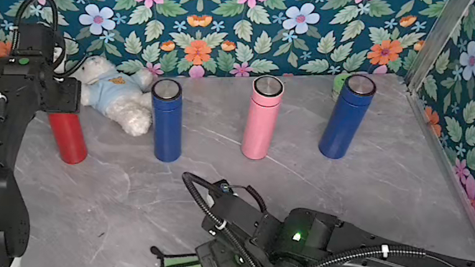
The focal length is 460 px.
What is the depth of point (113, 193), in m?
1.014
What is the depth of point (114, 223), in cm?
96.0
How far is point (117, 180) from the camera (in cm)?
103.4
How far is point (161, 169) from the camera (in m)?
1.049
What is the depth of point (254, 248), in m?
0.576
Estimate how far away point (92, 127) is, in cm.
112.6
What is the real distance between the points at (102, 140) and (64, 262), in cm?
30.6
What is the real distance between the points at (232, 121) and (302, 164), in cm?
19.8
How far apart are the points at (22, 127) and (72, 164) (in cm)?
43.2
